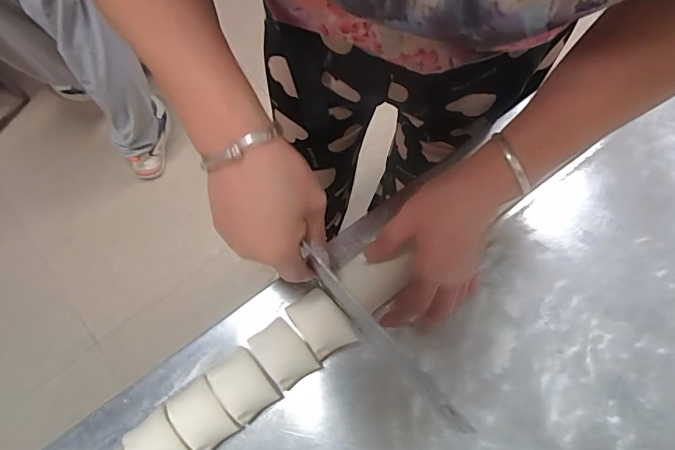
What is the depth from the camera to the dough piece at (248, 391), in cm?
37.4
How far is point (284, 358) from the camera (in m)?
0.362
